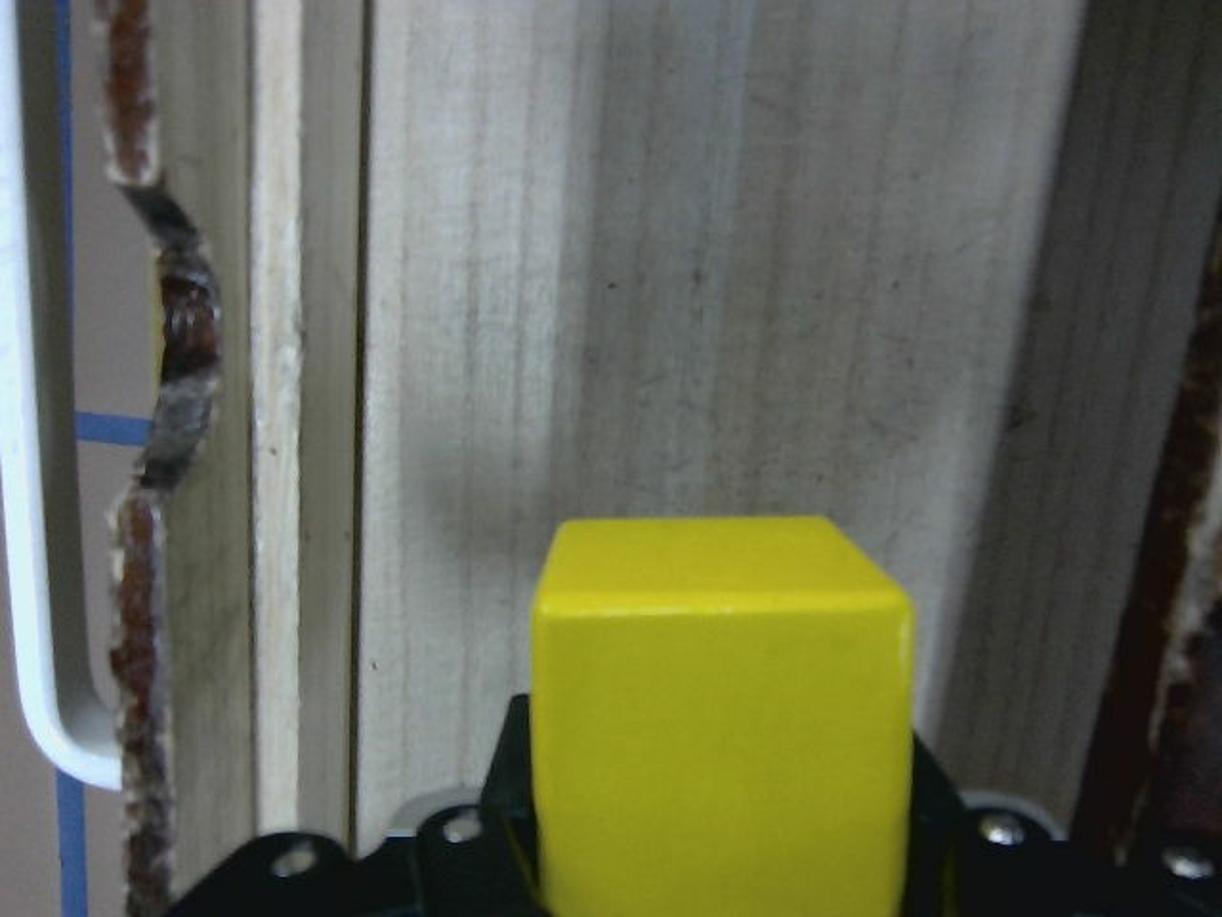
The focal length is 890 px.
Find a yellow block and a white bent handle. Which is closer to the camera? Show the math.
Yellow block: at (722, 698), depth ≈ 10.9 cm
White bent handle: at (69, 721), depth ≈ 16.7 cm
Comparison: 10.9 < 16.7
Answer: yellow block
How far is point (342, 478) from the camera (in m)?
0.182
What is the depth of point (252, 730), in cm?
16.3
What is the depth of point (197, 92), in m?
0.121
